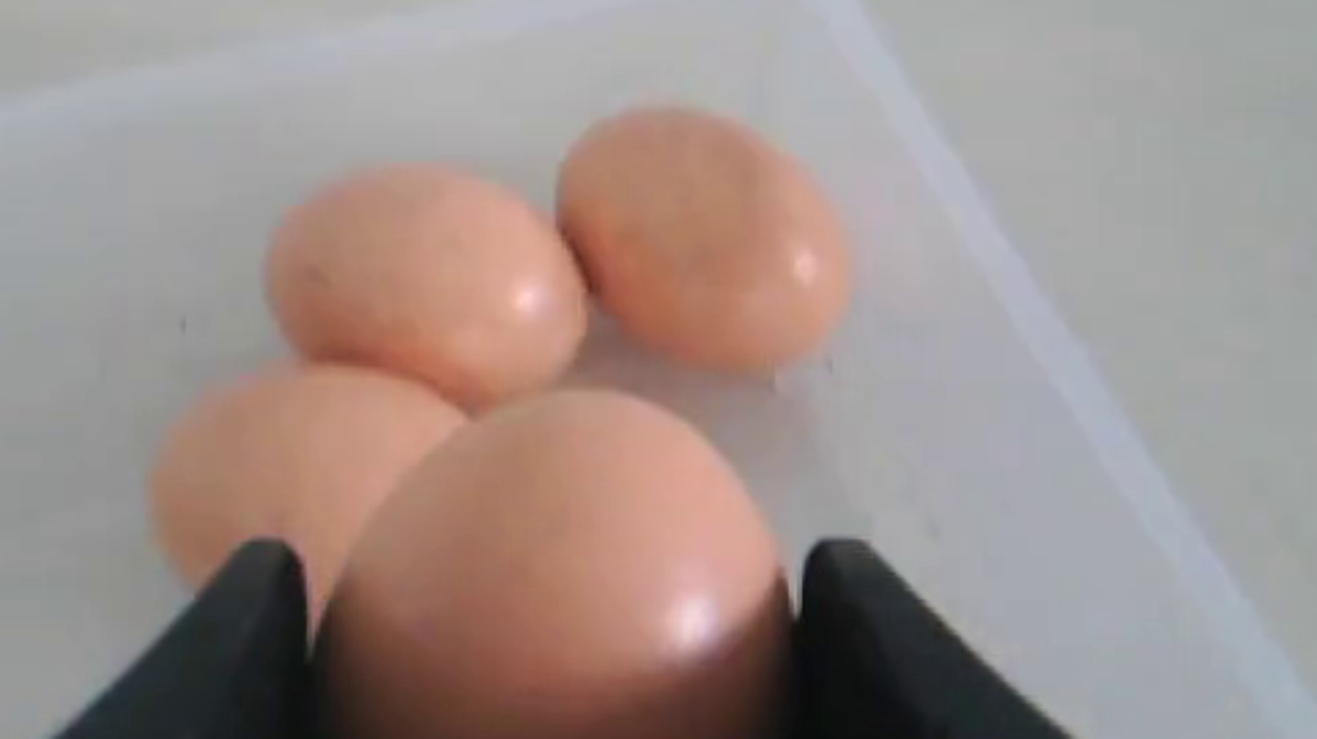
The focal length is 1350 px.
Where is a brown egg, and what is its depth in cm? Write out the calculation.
Pixel: (557, 636)
Edges: (318, 682), (783, 703)
Size in the image = sqrt((783 - 318)^2 + (703 - 682)^2) = 465 px
True size ≈ 3.7 cm
Depth = focal length * true size / size in the image = 1350 * 3.7 / 465 = 10.7 cm
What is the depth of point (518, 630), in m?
0.103
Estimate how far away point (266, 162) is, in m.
0.310
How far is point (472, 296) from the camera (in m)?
0.225
